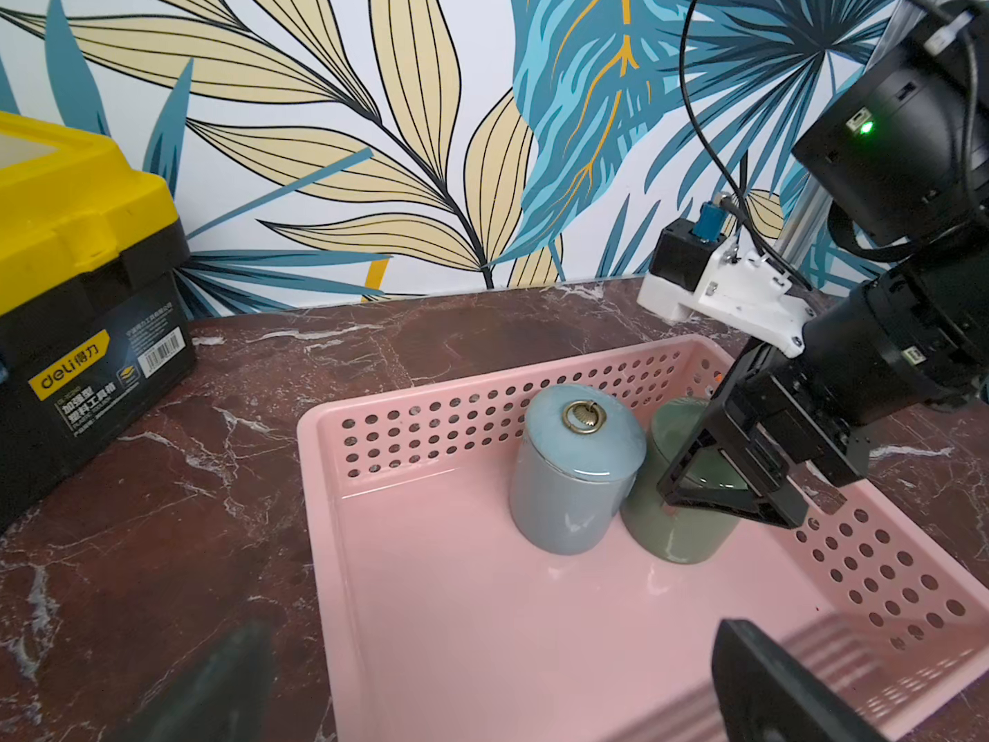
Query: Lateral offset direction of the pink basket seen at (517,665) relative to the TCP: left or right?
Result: right
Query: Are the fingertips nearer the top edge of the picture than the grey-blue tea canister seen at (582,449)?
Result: no
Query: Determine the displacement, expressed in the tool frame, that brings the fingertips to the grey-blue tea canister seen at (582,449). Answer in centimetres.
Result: 5.5 centimetres right; 7.6 centimetres down; 17.0 centimetres forward
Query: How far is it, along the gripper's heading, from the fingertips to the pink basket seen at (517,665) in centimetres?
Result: 11.2 centimetres
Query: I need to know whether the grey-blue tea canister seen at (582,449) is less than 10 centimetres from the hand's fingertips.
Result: no
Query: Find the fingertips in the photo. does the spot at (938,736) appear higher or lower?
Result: lower
